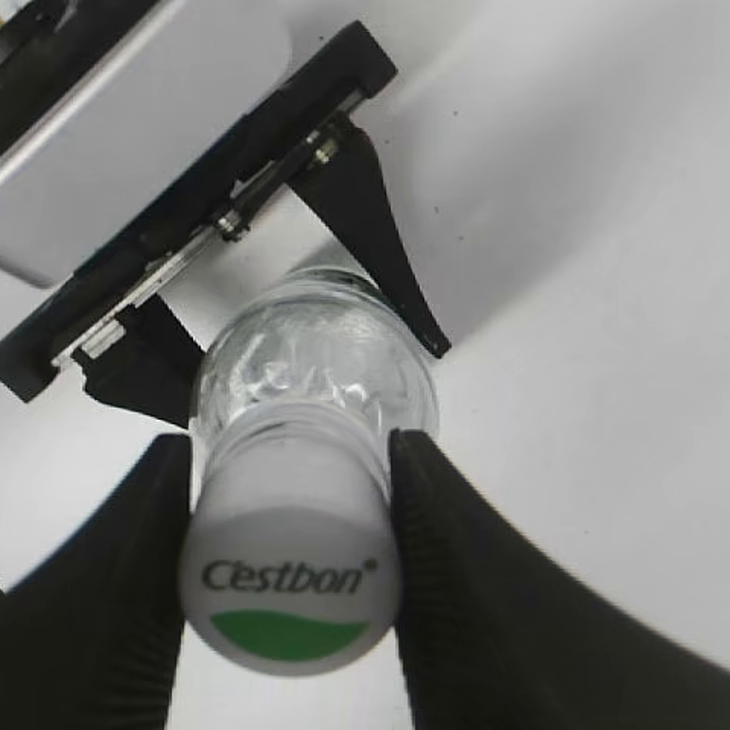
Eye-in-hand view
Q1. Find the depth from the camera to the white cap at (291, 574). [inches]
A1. Roughly 3.9in

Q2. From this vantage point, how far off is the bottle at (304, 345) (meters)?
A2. Roughly 0.164m

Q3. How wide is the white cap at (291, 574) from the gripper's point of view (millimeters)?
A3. Roughly 29mm

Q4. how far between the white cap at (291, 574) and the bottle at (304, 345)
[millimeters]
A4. Roughly 71mm

